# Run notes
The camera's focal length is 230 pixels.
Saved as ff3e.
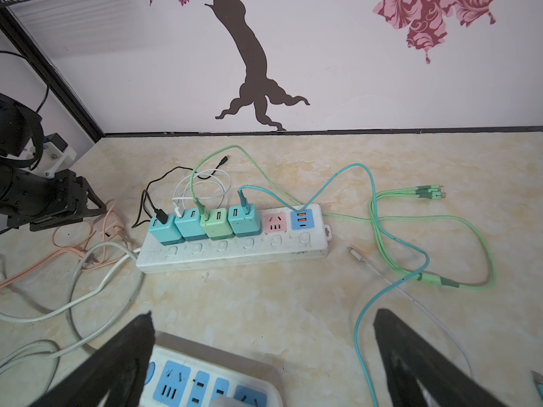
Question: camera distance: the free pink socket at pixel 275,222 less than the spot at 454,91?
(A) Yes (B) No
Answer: (A) Yes

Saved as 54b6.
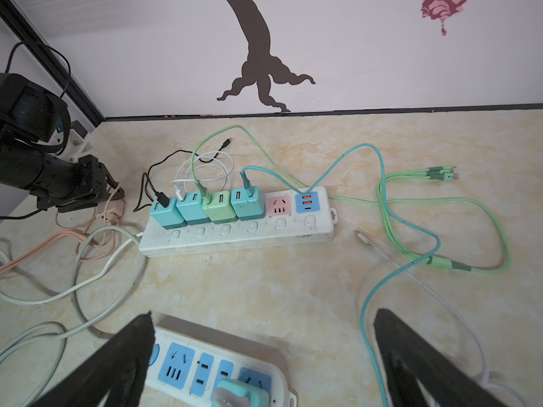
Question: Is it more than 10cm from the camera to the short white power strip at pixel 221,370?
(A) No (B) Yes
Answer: (B) Yes

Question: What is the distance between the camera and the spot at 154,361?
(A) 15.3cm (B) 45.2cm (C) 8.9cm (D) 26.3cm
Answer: (D) 26.3cm

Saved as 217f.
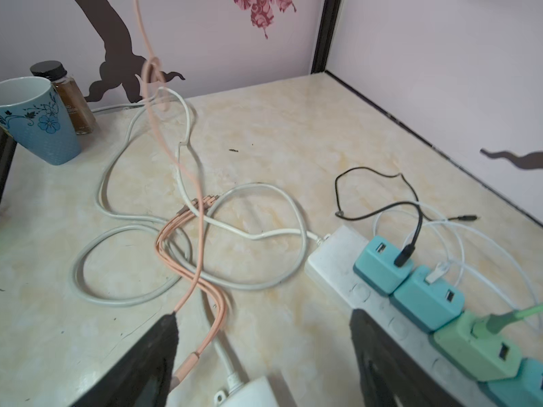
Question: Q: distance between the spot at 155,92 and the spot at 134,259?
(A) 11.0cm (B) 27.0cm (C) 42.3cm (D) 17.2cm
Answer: (C) 42.3cm

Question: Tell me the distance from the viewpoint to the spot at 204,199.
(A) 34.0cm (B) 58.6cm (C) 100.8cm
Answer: (A) 34.0cm

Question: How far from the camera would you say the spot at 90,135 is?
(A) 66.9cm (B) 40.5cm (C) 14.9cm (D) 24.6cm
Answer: (B) 40.5cm

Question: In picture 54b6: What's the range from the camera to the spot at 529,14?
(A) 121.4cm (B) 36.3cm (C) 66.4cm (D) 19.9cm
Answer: (B) 36.3cm

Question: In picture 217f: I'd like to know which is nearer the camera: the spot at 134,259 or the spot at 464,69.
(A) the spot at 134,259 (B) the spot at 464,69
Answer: (A) the spot at 134,259

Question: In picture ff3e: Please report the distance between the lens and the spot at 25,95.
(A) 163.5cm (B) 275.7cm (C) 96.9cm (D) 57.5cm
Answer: (D) 57.5cm

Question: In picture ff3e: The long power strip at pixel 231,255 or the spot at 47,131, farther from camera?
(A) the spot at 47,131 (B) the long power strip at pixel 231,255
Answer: (A) the spot at 47,131

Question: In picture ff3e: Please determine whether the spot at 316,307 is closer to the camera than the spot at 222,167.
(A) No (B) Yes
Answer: (B) Yes

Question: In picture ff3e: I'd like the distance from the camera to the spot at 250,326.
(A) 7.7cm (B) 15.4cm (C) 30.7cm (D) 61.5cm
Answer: (C) 30.7cm

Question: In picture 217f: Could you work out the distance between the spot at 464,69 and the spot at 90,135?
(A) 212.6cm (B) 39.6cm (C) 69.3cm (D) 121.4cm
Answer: (C) 69.3cm

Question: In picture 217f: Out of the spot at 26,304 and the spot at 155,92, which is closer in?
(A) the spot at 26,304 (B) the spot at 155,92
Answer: (A) the spot at 26,304

